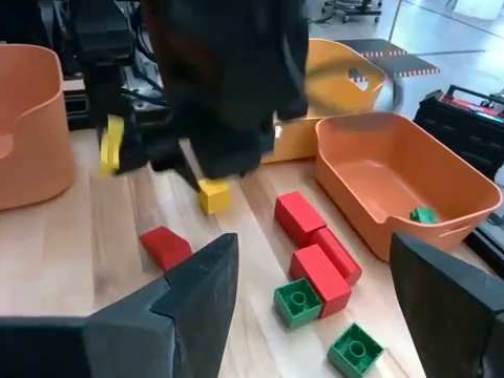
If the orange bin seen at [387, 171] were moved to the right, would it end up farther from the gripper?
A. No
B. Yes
B.
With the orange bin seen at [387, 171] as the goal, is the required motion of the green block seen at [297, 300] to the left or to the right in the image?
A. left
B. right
B.
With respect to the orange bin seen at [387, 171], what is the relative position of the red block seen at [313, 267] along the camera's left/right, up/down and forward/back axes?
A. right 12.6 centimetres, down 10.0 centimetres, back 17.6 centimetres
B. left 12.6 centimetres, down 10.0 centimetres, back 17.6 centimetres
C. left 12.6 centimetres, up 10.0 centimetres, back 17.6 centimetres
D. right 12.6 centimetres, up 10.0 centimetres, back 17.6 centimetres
B.
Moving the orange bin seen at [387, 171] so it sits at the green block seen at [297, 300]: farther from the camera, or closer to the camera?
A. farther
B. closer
B.
